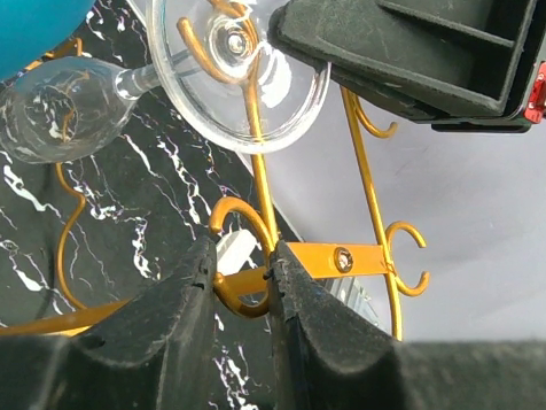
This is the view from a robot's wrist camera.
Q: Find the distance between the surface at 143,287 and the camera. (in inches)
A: roughly 20.5 in
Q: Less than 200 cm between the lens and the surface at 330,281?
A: yes
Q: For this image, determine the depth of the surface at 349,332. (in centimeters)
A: roughly 7.9 cm
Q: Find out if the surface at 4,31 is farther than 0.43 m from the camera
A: no
